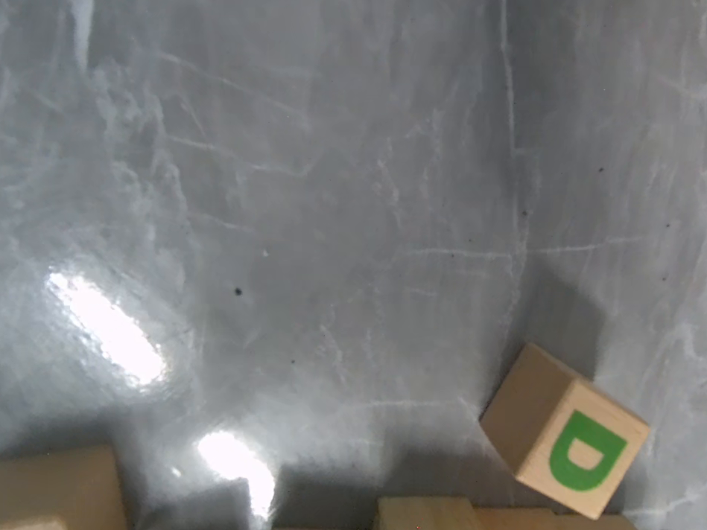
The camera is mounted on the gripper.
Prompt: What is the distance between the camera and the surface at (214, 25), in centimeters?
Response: The depth is 12.7 centimeters.

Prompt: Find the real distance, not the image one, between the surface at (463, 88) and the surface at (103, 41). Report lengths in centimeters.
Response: approx 8.6 centimeters

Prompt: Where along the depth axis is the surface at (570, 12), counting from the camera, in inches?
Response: Roughly 5.2 inches from the viewpoint.

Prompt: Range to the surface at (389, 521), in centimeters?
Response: The surface at (389, 521) sits about 13.8 centimeters away.

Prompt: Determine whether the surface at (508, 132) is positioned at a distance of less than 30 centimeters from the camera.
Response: Yes.

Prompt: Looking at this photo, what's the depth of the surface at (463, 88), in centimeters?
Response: 13.3 centimeters from the camera.

